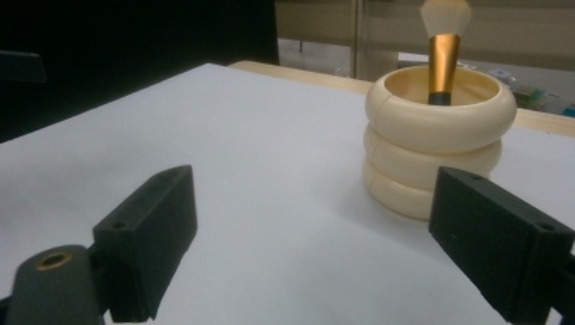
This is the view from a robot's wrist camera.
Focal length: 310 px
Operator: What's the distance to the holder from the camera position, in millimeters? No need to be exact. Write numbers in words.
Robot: One hundred ninety-eight millimetres
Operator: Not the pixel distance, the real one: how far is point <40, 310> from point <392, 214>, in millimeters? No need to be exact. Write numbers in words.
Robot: Two hundred forty-six millimetres
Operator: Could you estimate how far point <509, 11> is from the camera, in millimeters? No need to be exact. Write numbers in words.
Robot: One thousand one hundred ninety-eight millimetres
